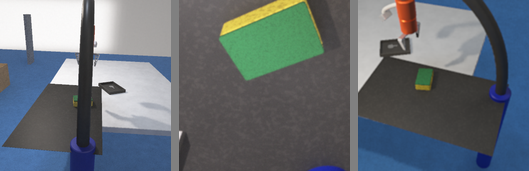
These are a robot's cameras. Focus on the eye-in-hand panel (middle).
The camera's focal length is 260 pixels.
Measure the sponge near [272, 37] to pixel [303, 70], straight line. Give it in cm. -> About 8.7 centimetres.
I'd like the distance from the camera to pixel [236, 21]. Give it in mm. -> About 285 millimetres.
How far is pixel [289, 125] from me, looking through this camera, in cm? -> About 40.7 centimetres.
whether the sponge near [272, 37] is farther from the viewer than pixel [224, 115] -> No.
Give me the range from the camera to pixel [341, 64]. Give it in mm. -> About 332 millimetres.
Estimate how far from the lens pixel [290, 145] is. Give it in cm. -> About 43.9 centimetres.
